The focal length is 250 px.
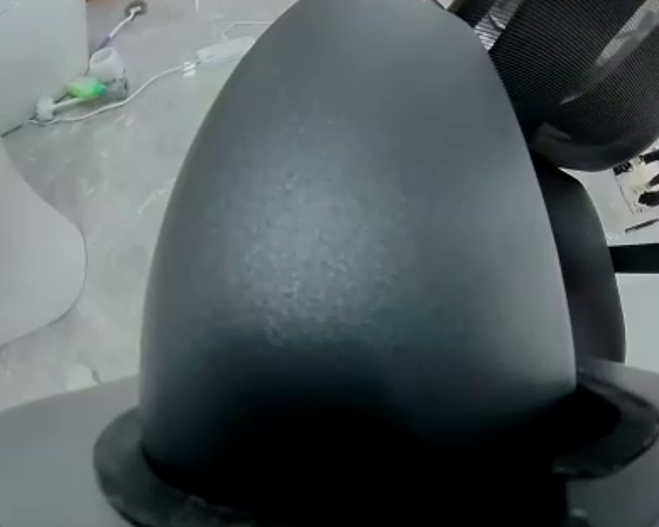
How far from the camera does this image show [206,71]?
29.67 inches

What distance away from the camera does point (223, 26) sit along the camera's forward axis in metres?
0.811

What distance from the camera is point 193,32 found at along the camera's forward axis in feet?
2.559

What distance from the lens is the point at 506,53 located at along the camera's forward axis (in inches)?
6.49

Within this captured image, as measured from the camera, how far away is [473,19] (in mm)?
149

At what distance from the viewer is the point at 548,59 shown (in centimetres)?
14.7

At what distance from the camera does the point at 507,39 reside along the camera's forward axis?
15.2 centimetres

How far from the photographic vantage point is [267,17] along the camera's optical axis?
0.860 meters

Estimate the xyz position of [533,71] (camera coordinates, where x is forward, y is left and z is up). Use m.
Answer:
(0.167, -0.202, 0.201)

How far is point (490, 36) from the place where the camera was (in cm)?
15.8
